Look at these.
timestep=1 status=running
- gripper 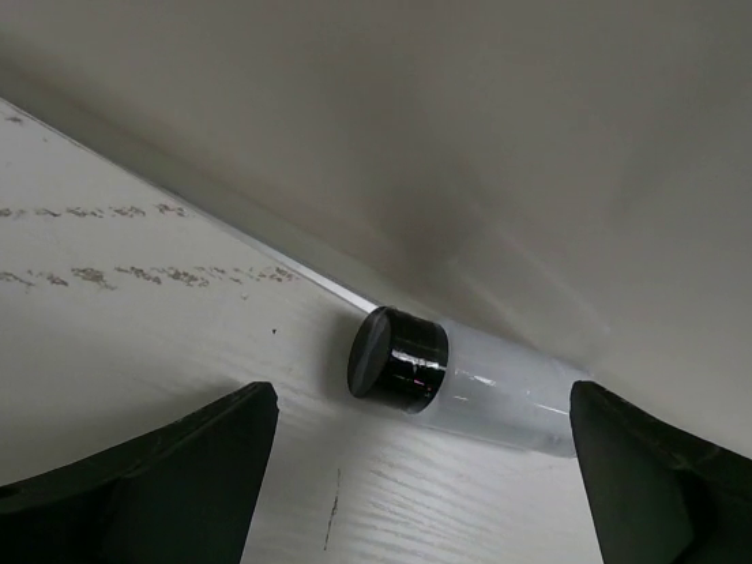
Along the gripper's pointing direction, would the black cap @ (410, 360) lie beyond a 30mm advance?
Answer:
No.
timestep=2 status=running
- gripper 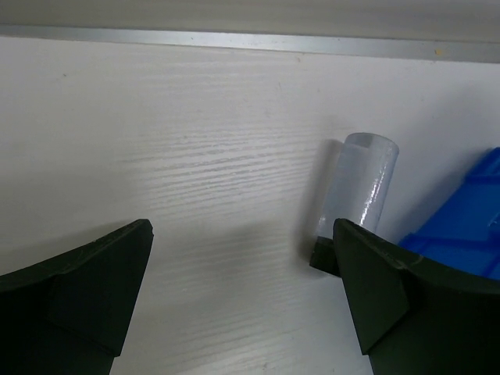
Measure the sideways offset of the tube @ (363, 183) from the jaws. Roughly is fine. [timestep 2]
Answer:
Right 70mm.
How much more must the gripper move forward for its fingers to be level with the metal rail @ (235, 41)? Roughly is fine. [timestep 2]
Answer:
110mm.
